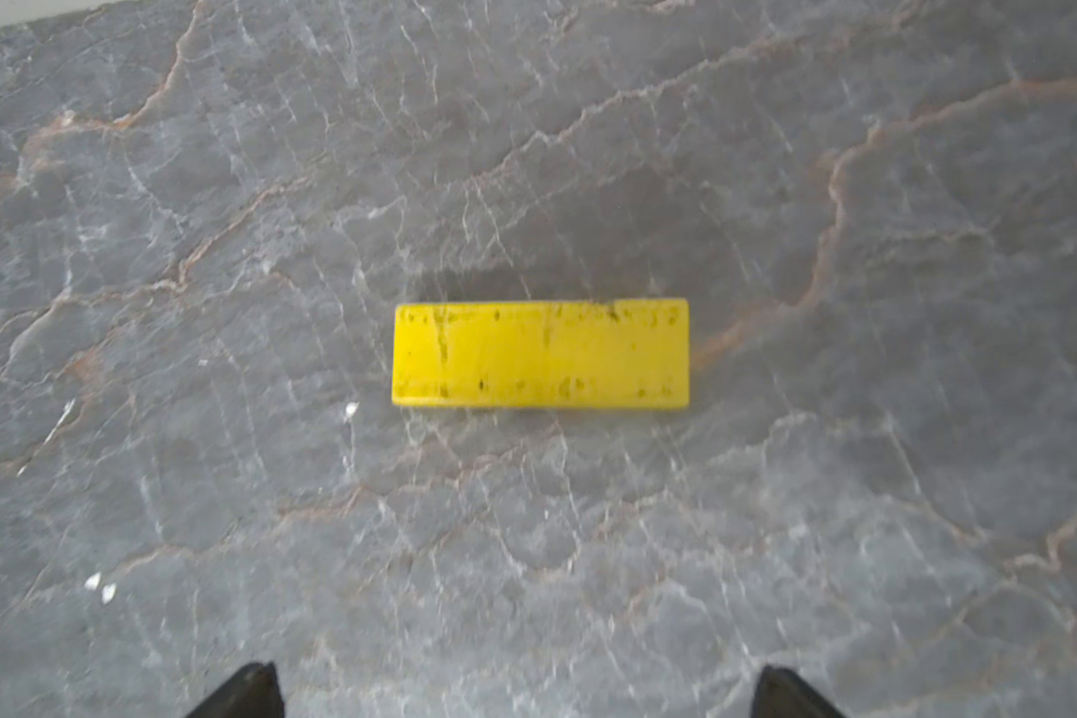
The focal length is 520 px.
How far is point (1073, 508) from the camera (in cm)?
14.7
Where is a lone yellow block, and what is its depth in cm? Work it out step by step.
Location: (541, 354)
Endpoints: (393, 354), (689, 354)
Span in pixels = 689 - 393 = 296 px
Real span ~ 9.0 cm
Depth = focal length * real span / span in pixels = 520 * 9.0 / 296 = 15.8 cm
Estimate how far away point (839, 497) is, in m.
0.15
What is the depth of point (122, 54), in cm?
20.2
